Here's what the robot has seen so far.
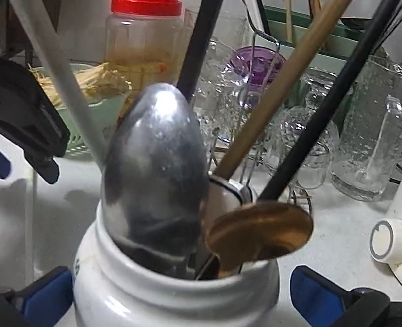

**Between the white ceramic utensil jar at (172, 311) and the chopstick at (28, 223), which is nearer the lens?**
The white ceramic utensil jar.

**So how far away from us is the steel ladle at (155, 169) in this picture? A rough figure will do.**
9 centimetres.

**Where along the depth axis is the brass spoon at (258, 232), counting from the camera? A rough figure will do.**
9 centimetres.

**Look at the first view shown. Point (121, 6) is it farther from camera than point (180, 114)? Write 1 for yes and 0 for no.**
1

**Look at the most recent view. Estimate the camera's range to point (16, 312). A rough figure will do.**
7 centimetres.

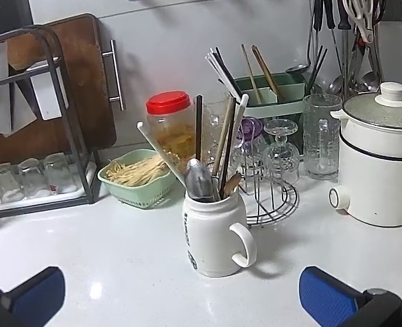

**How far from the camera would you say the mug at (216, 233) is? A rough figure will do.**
47 centimetres.

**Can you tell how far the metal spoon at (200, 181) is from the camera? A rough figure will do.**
47 centimetres.

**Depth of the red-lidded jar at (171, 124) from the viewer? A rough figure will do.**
74 centimetres.

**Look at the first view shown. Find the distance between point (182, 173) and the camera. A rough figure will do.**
9 centimetres.

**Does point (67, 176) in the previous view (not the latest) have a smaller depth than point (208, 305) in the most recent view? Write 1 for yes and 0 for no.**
1

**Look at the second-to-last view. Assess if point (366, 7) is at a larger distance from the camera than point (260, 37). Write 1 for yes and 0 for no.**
1

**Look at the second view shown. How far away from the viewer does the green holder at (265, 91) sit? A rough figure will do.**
75 centimetres.

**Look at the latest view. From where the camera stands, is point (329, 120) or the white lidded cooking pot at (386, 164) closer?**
The white lidded cooking pot at (386, 164).

